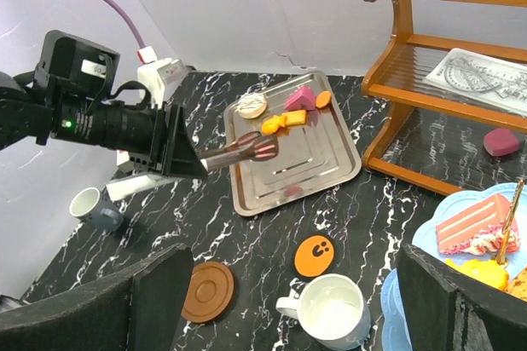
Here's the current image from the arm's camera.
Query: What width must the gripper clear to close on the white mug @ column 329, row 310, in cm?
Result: approximately 10.5 centimetres
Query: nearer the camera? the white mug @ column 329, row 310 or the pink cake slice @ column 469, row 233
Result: the pink cake slice
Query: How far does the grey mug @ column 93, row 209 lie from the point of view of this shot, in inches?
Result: approximately 28.4 inches
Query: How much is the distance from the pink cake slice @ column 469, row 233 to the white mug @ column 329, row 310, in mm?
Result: approximately 252 millimetres
